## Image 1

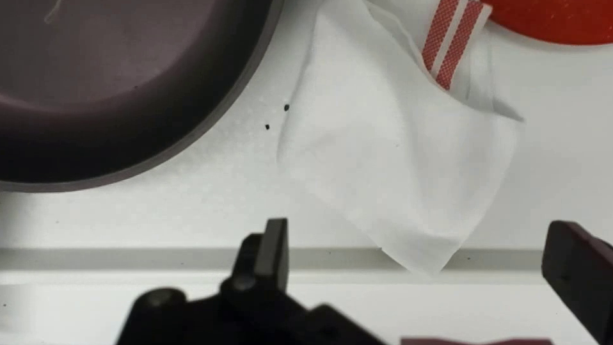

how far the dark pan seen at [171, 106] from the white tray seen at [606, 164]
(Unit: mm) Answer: About 316mm
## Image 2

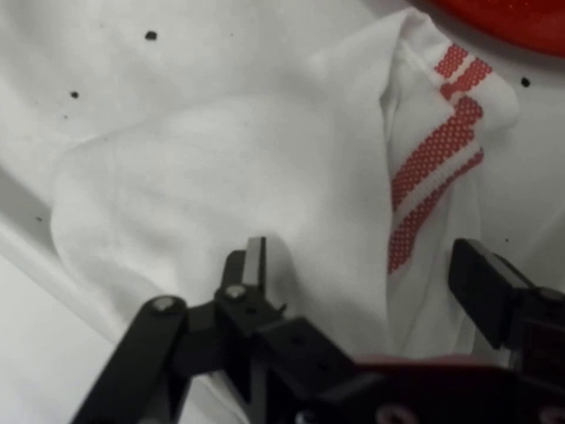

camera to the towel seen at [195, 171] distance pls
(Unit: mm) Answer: About 163mm
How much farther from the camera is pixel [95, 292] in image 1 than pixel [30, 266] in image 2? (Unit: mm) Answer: 215mm
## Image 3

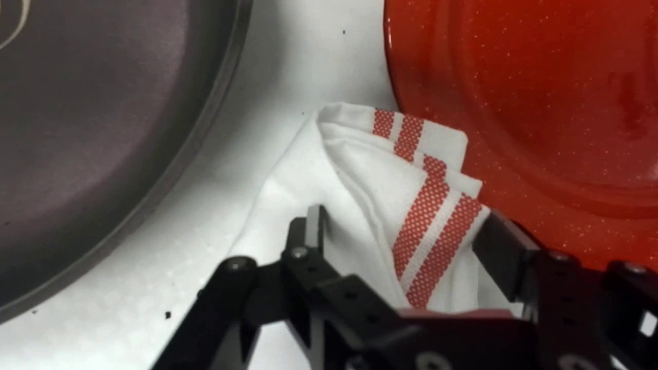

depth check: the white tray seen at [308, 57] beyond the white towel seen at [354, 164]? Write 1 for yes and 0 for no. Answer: 1
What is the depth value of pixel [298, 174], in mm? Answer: About 159mm
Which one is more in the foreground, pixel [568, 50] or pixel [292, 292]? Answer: Pixel [292, 292]
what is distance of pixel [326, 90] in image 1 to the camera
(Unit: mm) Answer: About 301mm
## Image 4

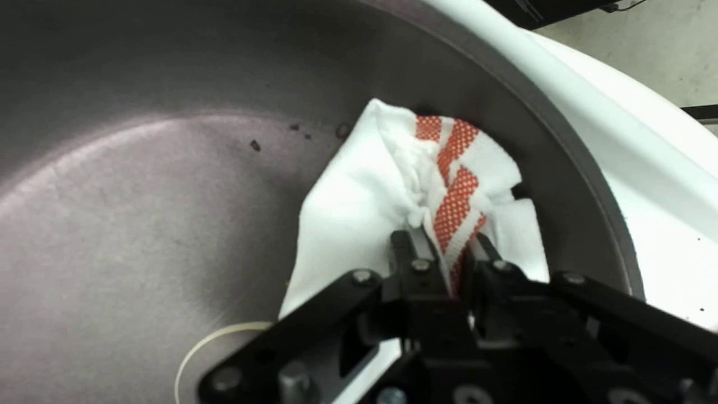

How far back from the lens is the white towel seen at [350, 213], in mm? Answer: About 159mm
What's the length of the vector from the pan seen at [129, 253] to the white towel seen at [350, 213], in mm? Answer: About 87mm
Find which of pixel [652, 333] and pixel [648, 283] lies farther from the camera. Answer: Pixel [648, 283]
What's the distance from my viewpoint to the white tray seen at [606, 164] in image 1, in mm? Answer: About 342mm
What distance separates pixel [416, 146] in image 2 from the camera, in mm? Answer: About 151mm
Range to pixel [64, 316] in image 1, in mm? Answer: About 396mm
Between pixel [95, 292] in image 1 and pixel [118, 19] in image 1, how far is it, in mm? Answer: About 216mm
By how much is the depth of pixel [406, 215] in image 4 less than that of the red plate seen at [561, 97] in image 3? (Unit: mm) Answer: 41mm
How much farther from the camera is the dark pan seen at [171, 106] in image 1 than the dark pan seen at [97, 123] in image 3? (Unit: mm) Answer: 120mm
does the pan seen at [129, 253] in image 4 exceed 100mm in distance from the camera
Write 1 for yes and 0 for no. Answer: 1
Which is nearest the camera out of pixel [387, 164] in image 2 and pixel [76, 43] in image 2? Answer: Pixel [387, 164] in image 2
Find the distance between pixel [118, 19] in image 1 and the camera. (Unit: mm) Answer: About 306mm
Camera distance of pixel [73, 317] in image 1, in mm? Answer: About 396mm
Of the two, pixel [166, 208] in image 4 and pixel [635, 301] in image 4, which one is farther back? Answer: Pixel [166, 208] in image 4
